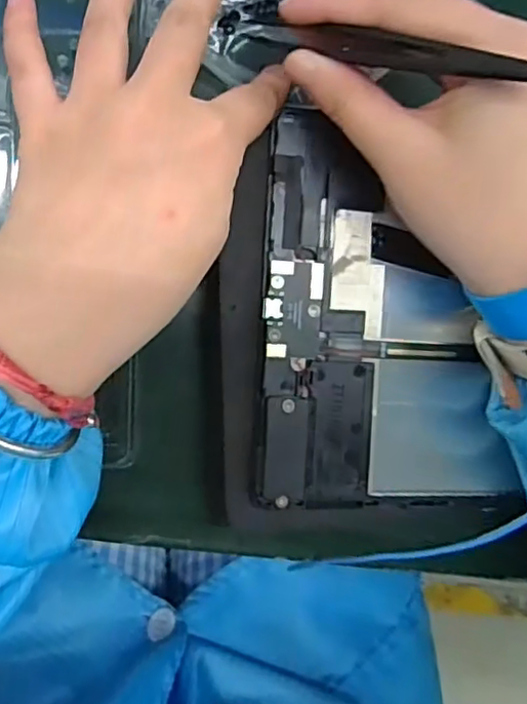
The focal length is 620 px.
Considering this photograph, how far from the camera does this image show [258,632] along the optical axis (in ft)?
1.387

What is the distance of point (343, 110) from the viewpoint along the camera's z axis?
20.2 cm

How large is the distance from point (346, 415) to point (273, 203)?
0.084 metres

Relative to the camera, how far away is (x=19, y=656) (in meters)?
0.382

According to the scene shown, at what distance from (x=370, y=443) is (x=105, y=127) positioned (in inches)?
6.02

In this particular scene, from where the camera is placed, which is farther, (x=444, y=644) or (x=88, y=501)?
(x=444, y=644)

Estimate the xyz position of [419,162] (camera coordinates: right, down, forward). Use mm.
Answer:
(48, -61, 199)

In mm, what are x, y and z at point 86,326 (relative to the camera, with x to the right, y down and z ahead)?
(-49, -7, 165)

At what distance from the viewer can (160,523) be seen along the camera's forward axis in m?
0.257

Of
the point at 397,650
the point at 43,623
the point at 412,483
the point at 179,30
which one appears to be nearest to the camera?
the point at 179,30

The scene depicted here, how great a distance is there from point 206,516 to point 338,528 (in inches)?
2.08

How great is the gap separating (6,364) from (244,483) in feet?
0.369

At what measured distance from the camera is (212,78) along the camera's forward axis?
23.4cm

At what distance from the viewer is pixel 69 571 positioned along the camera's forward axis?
40.4 cm

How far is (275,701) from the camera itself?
0.383 meters

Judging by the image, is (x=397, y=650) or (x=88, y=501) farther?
(x=397, y=650)

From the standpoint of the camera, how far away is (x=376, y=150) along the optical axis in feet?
0.666

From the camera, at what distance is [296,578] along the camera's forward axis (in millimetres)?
447

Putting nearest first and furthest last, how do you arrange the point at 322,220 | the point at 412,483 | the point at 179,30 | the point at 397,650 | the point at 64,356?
the point at 64,356 < the point at 179,30 < the point at 322,220 < the point at 412,483 < the point at 397,650

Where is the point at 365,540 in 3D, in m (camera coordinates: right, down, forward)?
(0.039, 0.075, 0.275)

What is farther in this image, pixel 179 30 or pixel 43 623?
pixel 43 623

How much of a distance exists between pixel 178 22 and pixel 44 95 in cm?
5.2

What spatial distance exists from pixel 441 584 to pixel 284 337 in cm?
103.9
